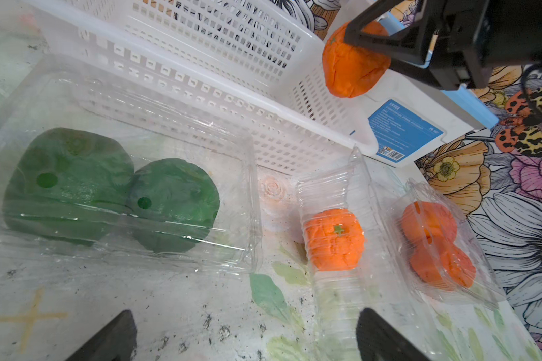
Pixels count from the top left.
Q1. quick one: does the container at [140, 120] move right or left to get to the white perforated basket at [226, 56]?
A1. Right

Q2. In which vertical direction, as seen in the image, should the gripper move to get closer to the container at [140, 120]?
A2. Up

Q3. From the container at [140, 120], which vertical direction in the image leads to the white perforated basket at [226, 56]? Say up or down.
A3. Up

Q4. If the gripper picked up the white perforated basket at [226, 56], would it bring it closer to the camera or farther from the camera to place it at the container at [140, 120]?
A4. Closer

